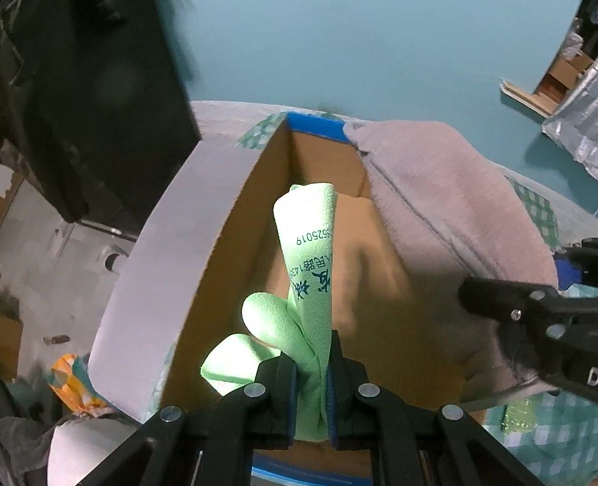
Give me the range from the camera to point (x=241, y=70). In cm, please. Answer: Close to 74.0 cm.
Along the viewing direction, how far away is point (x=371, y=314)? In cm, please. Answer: That's 27.5 cm.
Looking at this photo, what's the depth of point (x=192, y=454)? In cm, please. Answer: It's 5.7 cm away.
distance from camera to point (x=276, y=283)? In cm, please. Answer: Roughly 29.3 cm.
